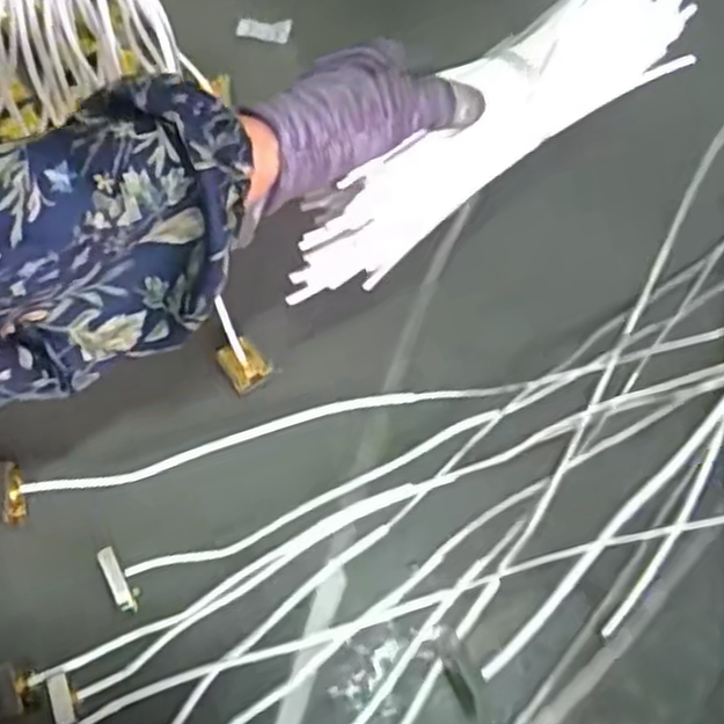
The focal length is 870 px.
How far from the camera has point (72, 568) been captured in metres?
0.508

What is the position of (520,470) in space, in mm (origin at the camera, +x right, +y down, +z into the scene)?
(94, 65, 542)

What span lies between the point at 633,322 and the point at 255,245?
251 millimetres

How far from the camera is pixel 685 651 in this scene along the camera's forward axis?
51.4 cm

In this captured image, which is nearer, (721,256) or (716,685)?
(716,685)

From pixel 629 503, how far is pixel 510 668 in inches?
4.73

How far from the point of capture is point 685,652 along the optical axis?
514mm

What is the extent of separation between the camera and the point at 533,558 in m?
0.516

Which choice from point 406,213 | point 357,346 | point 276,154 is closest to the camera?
point 276,154

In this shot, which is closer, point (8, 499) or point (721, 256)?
point (8, 499)

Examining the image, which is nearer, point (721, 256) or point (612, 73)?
point (612, 73)

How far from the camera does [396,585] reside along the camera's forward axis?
50.3 cm

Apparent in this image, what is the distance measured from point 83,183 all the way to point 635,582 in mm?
381

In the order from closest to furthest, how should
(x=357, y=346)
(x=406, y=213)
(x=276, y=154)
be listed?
(x=276, y=154) → (x=406, y=213) → (x=357, y=346)

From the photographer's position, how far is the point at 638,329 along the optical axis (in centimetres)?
58.5

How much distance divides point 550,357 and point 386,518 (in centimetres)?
15.4

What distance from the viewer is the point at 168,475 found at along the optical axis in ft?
1.732

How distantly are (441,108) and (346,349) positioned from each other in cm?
18.3

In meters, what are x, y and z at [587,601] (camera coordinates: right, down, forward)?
(0.127, 0.136, 0.522)

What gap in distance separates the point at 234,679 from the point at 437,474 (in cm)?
16.6

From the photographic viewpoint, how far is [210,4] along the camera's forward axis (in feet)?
2.144

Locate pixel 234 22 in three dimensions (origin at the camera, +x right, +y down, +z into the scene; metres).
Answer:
(-0.100, -0.265, 0.655)

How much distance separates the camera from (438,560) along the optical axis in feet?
1.672
